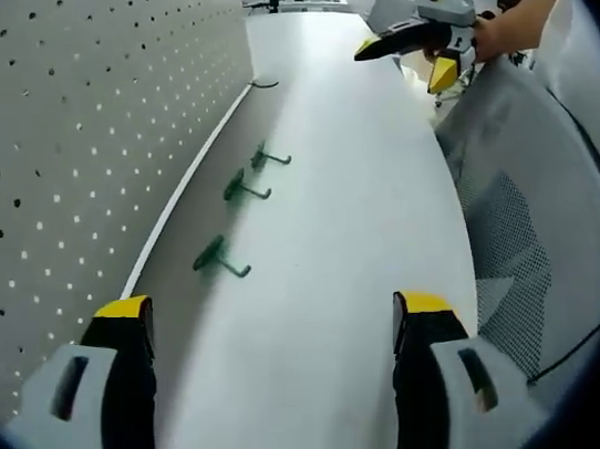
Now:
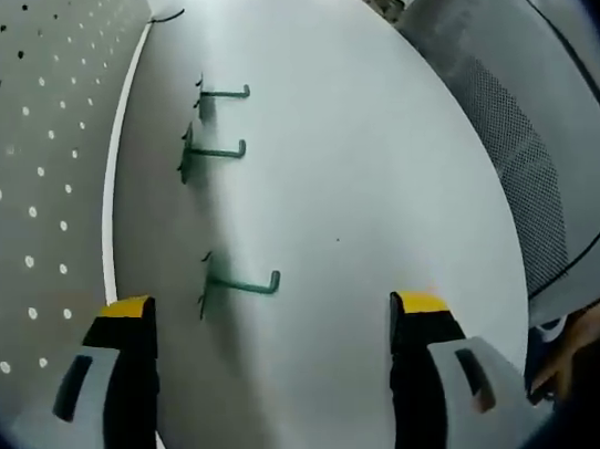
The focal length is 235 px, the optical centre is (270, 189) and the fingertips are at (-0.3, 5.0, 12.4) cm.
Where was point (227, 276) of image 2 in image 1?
[221, 255]
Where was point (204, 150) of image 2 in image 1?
[245, 187]
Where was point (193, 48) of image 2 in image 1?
[268, 119]
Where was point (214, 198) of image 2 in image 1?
[238, 214]
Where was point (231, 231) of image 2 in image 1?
[238, 233]
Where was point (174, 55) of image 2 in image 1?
[253, 121]
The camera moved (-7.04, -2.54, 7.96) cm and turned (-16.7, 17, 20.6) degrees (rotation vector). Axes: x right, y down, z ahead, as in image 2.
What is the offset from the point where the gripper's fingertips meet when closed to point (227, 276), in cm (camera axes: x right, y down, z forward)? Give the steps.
Same point in image 1: (221, 255)
Lens distortion: small
Corrected for the turn = (221, 255) rotated by (16.7, -17, -20.6) degrees = (163, 215)
Shift in x = 163 - 227 = -64 px
Pixels from centre = 163 - 270 = -107 px
Depth = (focal length * move right - pixels from centre * move ahead) / shift = (235 * (-7.04) - (-107) * 7.96) / (-64) = (-1654.4 - (-851.72)) / (-64) = -802.68 / (-64) = 12.5 cm
Right of the camera ~ -2.5 cm
Down from the camera ~ 4.9 cm
From the fingertips = (right, down, depth) - fingertips = (-2.5, 4.9, 12.5) - (-0.3, 5.0, 12.4) = (-2.2, -0.1, 0.1) cm
Would the fingertips close on that exact spot? maybe
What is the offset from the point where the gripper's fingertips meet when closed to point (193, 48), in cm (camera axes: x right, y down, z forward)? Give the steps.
Same point in image 1: (268, 119)
Lens distortion: too large to triangulate
Depth by eye ~ 22.5 cm
Right of the camera ~ -9.0 cm
Down from the camera ~ -16.4 cm
From the fingertips = (right, down, depth) - fingertips = (-9.0, -16.4, 22.5) - (-0.3, 5.0, 12.4) = (-8.7, -21.4, 10.1) cm
Would the fingertips close on that exact spot? no
